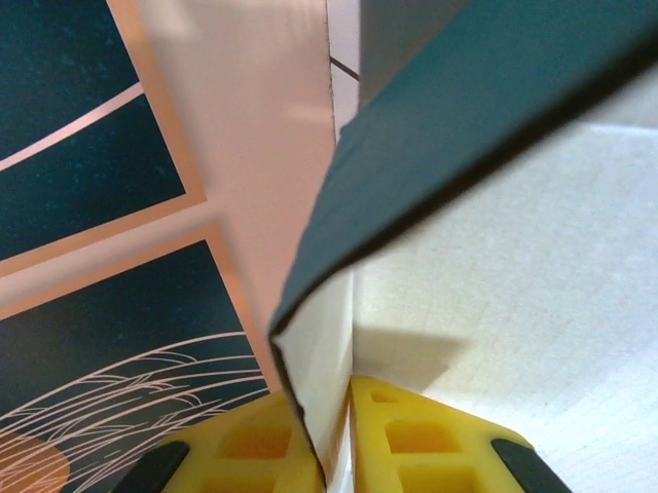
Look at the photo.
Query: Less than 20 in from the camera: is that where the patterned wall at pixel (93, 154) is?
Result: yes
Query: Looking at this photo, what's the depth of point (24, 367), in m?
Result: 0.292 m
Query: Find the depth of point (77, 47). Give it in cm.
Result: 18.9 cm
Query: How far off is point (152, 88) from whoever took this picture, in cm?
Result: 21.6 cm
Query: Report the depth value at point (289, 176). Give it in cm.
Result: 29.7 cm
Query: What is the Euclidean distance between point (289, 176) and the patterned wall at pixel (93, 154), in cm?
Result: 12.6 cm
